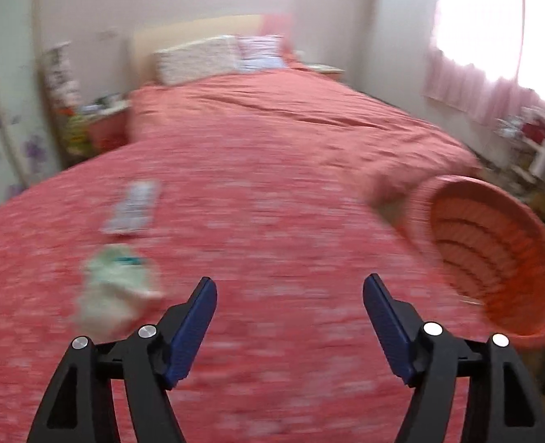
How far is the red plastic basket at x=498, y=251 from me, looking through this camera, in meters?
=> 0.309 meters or so.
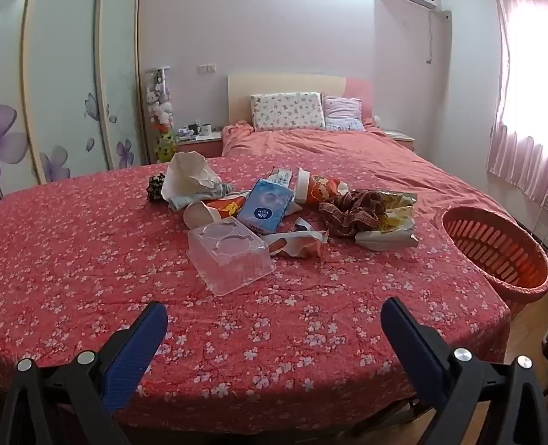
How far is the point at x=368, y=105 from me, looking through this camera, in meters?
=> 2.429 meters or so.
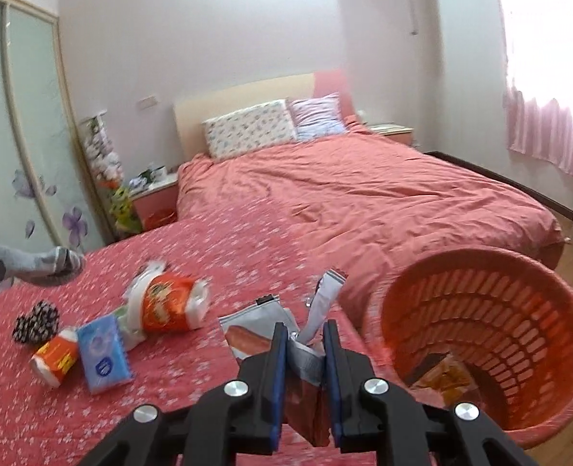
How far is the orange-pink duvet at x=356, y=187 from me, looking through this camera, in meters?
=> 1.271 meters or so.
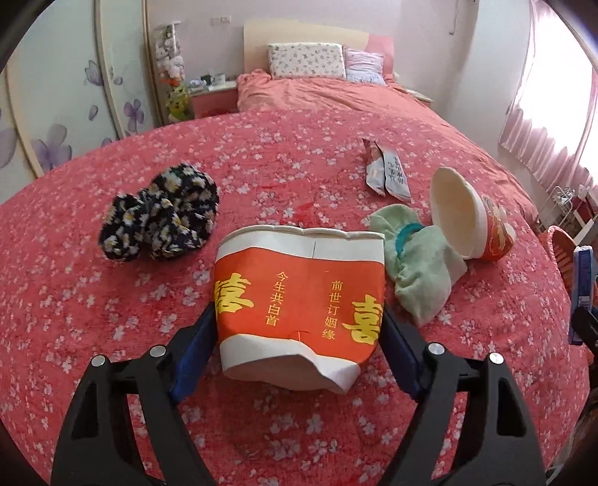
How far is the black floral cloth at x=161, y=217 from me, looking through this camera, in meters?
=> 0.123 meters or so.
